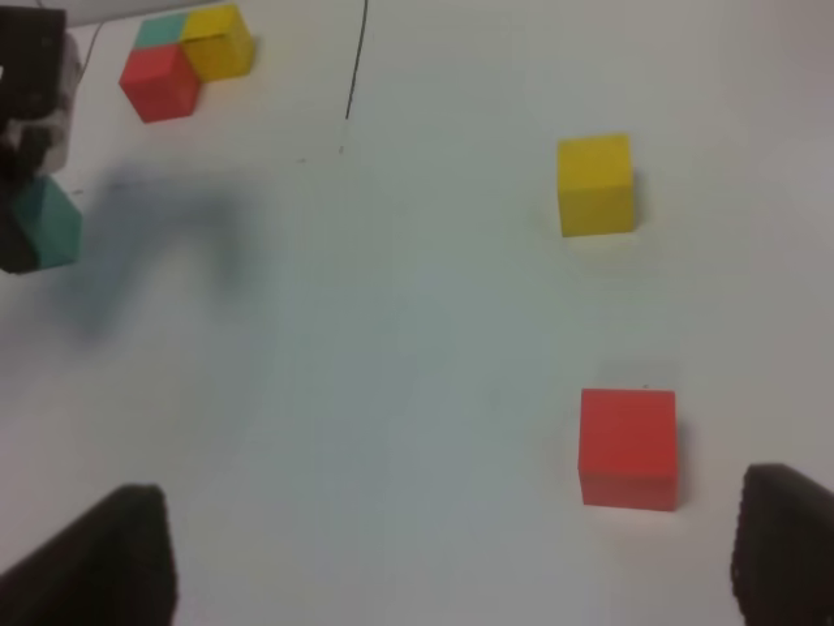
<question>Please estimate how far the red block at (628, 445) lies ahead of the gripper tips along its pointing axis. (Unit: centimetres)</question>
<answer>~16.7 centimetres</answer>
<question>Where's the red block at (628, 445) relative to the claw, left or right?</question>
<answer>Right</answer>
